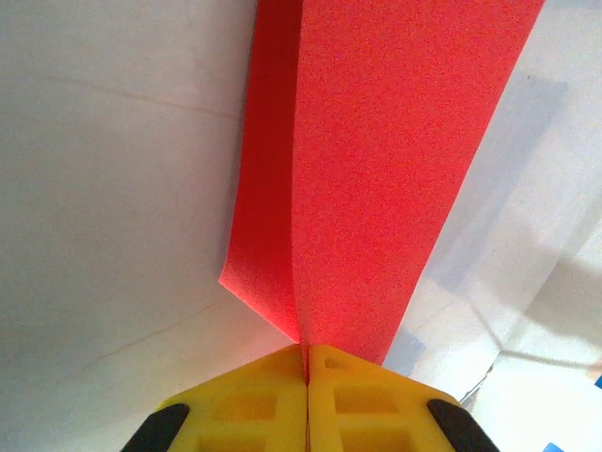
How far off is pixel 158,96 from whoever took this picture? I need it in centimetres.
That's 5.3 centimetres.

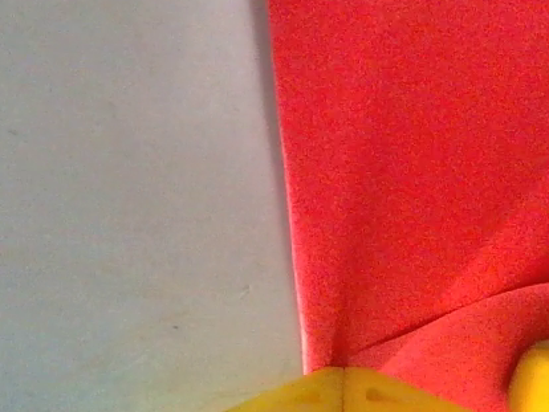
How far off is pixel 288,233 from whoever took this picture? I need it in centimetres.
That's 8.0 centimetres.

